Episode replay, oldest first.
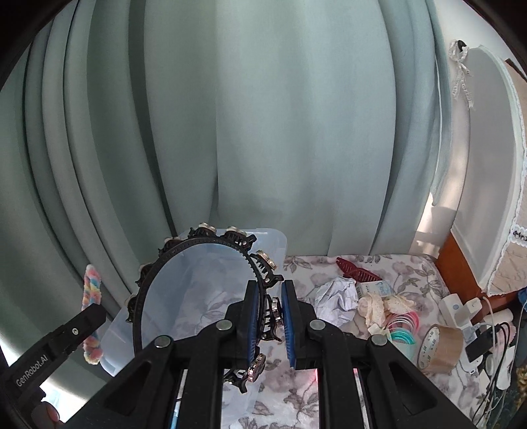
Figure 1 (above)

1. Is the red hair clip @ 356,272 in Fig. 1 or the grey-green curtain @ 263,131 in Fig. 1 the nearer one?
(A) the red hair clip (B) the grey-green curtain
B
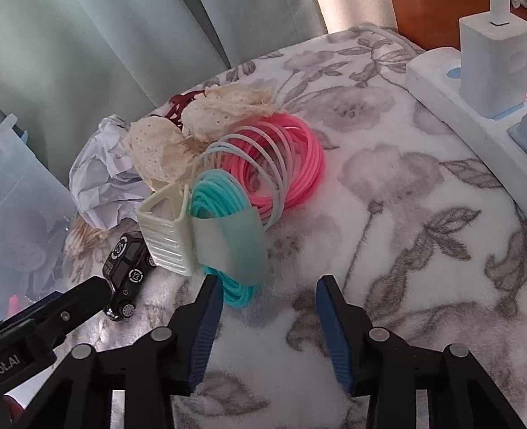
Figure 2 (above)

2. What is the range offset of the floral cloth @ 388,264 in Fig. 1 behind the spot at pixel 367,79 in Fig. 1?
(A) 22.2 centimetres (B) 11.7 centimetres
A
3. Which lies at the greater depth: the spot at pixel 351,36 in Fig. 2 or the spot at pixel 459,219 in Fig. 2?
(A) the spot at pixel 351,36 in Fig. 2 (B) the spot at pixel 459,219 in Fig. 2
A
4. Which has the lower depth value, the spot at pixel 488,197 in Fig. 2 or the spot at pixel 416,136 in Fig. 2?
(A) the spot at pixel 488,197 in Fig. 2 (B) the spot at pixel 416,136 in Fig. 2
A
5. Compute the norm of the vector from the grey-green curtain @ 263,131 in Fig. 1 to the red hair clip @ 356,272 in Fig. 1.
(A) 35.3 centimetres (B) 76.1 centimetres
A
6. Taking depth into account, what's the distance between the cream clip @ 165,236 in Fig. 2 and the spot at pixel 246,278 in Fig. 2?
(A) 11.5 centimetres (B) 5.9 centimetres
B
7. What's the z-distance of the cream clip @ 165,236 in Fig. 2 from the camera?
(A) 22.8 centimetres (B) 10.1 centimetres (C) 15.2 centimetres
C
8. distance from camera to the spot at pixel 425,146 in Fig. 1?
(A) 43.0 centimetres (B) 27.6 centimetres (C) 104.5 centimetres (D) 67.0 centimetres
B
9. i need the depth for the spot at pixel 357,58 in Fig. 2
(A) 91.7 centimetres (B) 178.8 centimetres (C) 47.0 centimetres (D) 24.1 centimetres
D
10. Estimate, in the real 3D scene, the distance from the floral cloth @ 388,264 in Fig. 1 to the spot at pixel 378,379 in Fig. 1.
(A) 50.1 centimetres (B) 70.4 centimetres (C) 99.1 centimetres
A
